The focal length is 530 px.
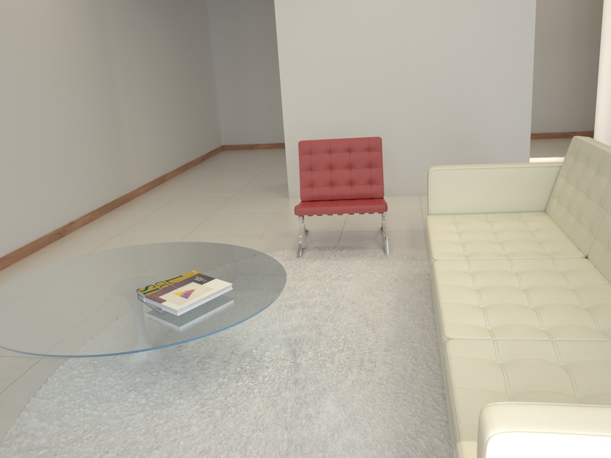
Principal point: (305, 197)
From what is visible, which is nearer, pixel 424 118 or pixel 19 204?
pixel 19 204

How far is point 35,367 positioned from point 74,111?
3.12 metres

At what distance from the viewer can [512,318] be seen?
205 cm

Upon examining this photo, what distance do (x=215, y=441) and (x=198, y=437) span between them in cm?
7

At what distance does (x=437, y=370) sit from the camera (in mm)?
2489

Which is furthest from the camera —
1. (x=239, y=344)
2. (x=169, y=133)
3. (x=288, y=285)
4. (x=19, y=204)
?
(x=169, y=133)

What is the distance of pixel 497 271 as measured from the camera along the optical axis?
249 centimetres

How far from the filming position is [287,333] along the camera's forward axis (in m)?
2.92

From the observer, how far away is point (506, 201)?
333 centimetres

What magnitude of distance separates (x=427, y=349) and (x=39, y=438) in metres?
1.80

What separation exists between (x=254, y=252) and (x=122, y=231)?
8.07 ft

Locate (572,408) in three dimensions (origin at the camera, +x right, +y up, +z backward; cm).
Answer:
(54, -43, -106)

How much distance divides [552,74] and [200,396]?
25.4 feet

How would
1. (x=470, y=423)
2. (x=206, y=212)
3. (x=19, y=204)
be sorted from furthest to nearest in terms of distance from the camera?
1. (x=206, y=212)
2. (x=19, y=204)
3. (x=470, y=423)

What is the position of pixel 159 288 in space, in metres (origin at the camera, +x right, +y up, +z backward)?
(-0.71, -0.44, -2.57)

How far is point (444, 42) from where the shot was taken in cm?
514

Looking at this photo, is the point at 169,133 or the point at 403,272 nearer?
the point at 403,272

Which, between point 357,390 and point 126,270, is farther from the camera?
point 126,270

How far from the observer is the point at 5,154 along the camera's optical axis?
4293mm

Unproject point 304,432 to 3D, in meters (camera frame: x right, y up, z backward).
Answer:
(-0.01, -0.94, -2.13)

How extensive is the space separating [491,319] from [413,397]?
0.53m

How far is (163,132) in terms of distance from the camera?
280 inches

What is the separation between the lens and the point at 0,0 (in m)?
4.27
